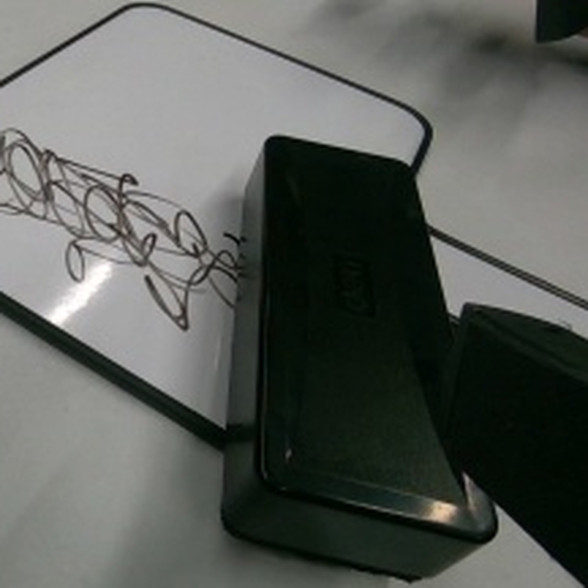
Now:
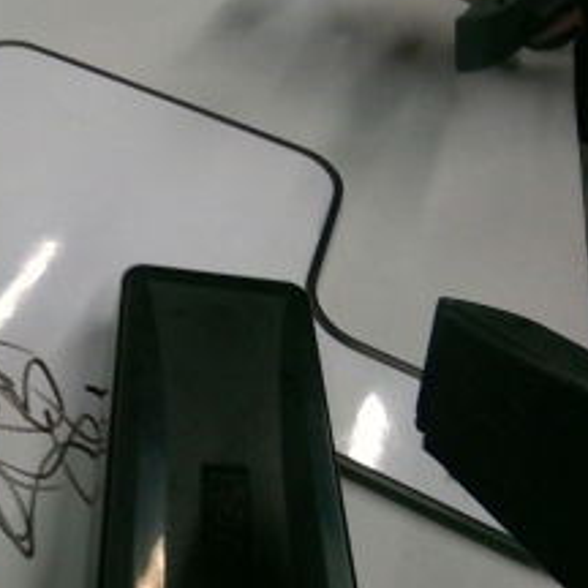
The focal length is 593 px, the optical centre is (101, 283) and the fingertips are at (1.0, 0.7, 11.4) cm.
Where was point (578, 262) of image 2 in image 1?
out of view
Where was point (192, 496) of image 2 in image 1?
[326, 271]
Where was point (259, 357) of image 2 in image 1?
[375, 199]
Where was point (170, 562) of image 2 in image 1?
[310, 306]
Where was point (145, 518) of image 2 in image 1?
[290, 281]
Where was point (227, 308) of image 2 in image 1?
[348, 168]
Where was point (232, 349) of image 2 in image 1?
[353, 192]
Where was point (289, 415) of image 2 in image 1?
[399, 234]
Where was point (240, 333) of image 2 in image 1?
[359, 183]
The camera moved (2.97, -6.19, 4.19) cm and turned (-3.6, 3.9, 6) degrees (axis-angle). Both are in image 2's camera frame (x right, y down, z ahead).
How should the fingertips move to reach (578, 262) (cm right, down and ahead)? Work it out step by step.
Same point in image 1: out of view, so can't triangulate
Estimated depth ≈ 21.9 cm
Right of the camera ≈ 17.8 cm
Down from the camera ≈ -0.8 cm
Offset = (right, down, depth) - fingertips = (17.8, -0.8, 21.9) - (1.0, 0.7, 11.4) = (16.8, -1.5, 10.5) cm
Between the fingers? no
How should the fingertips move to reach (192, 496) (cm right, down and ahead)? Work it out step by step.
Same point in image 1: (326, 271)
Lens distortion: small
Without the rotation = (326, 271) rotated by (3.6, -3.9, -6) degrees = (278, 213)
Shift in y = 213 - 496 = -283 px
Pixels from centre = 213 - 283 = -70 px
Depth = (focal length · move down - pixels from centre · move ahead) / shift = (593 · (-6.19) - (-70) · 4.19) / (-283) = (-3670.67 - (-293.3)) / (-283) = -3377.37 / (-283) = 11.9 cm
Right of the camera = (x - centre x) · depth / focal length = (192 - 101) · 11.9 / 593 = 1.8 cm
Down from the camera = (y - centre y) · depth / focal length = (496 - 283) · 11.9 / 593 = 4.3 cm
Offset = (right, down, depth) - fingertips = (1.8, 4.3, 11.9) - (1.0, 0.7, 11.4) = (0.8, 3.6, 0.5) cm
Between the fingers? no
